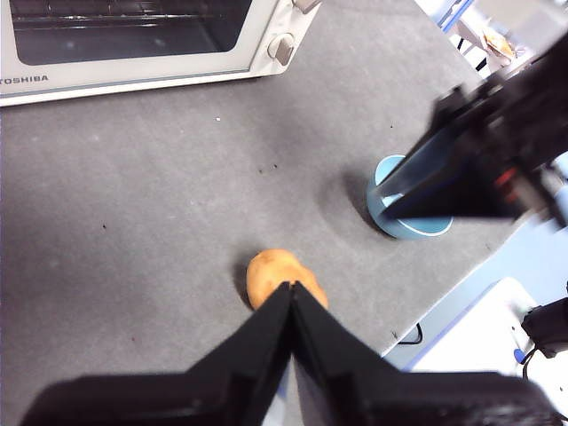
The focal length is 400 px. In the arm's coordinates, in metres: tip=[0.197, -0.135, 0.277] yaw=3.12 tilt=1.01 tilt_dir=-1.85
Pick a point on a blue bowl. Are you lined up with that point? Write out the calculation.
Blue bowl: pixel (419, 228)
Spot straight below the gripper: (168, 425)
Offset right in the picture ≈ 0.258 m
Offset up in the picture ≈ 0.221 m
Picture right, in the arm's axes = (cos(yaw), sin(yaw)) = (cos(3.12), sin(3.12)) = (-1.000, 0.022)
Picture up, in the arm's axes = (-sin(yaw), cos(yaw)) = (-0.022, -1.000)
Move = offset right × picture right + offset up × picture up = 0.258 × (-1.000, 0.022) + 0.221 × (-0.022, -1.000) = (-0.263, -0.215) m
New position = tip + move = (0.197, -0.135) + (-0.263, -0.215) = (-0.066, -0.350) m
Length of the move = √((-0.263)² + (-0.215)²) = 0.340 m
Lined up (within 0.02 m)? 0.340 ≥ 0.02, so no
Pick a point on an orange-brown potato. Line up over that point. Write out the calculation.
Orange-brown potato: pixel (272, 266)
Spot straight below the gripper: (168, 425)
Offset right in the picture ≈ 0.068 m
Offset up in the picture ≈ 0.132 m
Picture right, in the arm's axes = (cos(yaw), sin(yaw)) = (cos(3.12), sin(3.12)) = (-1.000, 0.022)
Picture up, in the arm's axes = (-sin(yaw), cos(yaw)) = (-0.022, -1.000)
Move = offset right × picture right + offset up × picture up = 0.068 × (-1.000, 0.022) + 0.132 × (-0.022, -1.000) = (-0.071, -0.131) m
New position = tip + move = (0.197, -0.135) + (-0.071, -0.131) = (0.126, -0.266) m
Length of the move = √((-0.071)² + (-0.131)²) = 0.149 m
Lined up before the move (within 0.02 m)? 0.149 ≥ 0.02, so no
